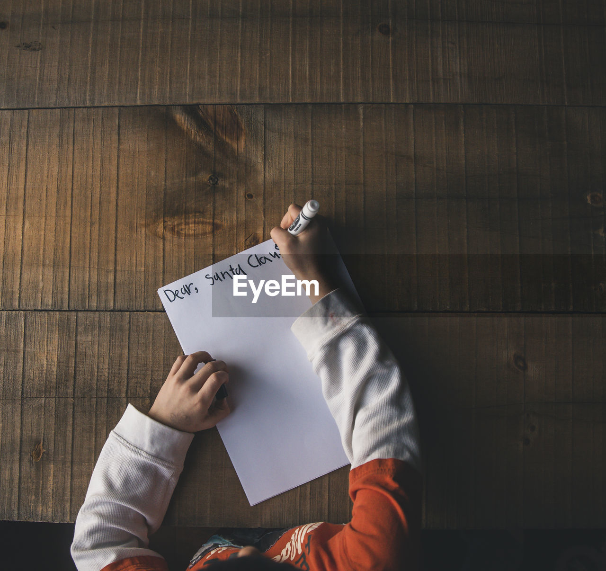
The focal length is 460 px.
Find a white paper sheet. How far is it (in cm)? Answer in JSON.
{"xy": [260, 372], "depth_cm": 55.1}
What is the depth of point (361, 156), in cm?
56.5
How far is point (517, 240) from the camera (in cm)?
56.2
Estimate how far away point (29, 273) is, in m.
0.56
